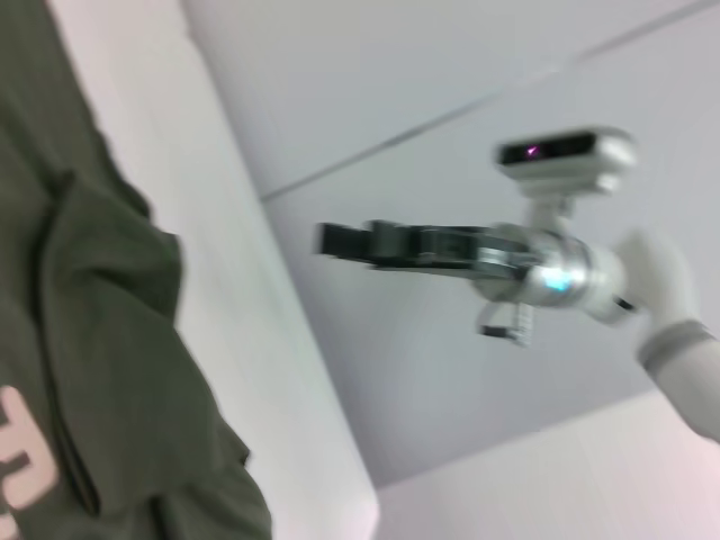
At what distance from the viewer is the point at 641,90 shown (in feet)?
2.404

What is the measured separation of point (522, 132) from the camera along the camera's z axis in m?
0.760

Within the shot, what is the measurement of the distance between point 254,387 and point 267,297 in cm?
14.6

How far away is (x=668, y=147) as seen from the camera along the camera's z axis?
0.733m

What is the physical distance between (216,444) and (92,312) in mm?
109

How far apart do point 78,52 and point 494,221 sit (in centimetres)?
46.6

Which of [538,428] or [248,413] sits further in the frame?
[538,428]

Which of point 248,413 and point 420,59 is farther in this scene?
point 420,59

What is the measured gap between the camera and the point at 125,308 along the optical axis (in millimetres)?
378

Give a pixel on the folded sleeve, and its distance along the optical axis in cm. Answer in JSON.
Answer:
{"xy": [102, 338], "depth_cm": 35.8}

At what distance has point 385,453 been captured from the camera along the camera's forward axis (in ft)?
2.706

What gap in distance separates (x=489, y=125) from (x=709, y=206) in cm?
24.5

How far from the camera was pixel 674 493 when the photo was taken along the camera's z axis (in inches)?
55.73

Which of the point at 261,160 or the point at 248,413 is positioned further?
the point at 261,160

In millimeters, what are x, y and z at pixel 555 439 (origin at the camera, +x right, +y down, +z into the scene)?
(472, 384, 1608)

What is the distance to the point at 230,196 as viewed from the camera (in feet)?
2.301

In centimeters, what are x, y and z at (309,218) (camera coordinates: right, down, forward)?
(-5.1, -6.7, 81.5)

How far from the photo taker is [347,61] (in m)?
0.789
